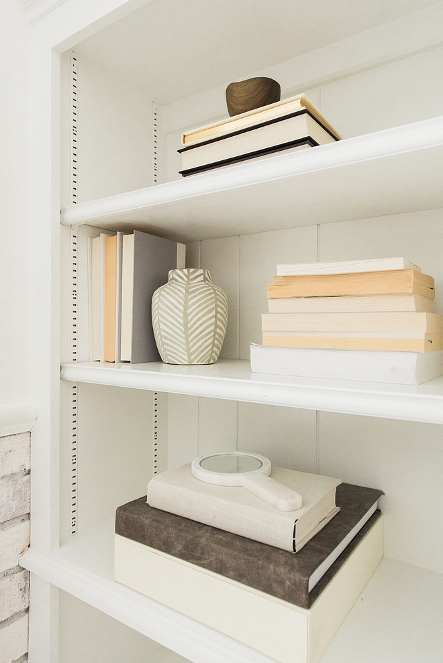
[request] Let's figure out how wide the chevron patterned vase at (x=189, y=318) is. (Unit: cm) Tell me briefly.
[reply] 13.3 cm
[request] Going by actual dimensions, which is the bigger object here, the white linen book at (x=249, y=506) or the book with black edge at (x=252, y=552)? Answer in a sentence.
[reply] my pick is the book with black edge
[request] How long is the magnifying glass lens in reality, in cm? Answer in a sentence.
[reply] I'd guess 8.3 cm.
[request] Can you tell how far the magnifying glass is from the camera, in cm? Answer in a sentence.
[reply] That's 69.5 cm.
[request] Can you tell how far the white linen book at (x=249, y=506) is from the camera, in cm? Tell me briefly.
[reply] Somewhere near 64.2 cm.
